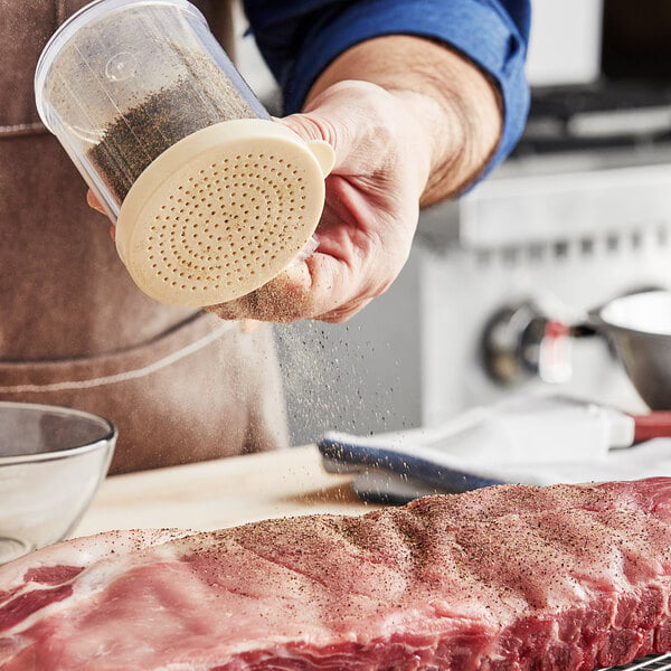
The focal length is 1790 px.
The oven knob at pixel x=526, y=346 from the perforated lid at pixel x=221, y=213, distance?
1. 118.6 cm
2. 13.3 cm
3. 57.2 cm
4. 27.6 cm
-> 3.
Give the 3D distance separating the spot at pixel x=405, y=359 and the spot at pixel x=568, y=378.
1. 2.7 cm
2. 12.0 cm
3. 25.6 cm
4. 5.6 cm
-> 2.
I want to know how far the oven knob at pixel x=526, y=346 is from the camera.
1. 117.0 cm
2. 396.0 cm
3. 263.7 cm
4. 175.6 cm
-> 1.
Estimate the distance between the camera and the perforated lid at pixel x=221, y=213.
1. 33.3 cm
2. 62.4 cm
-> 2.
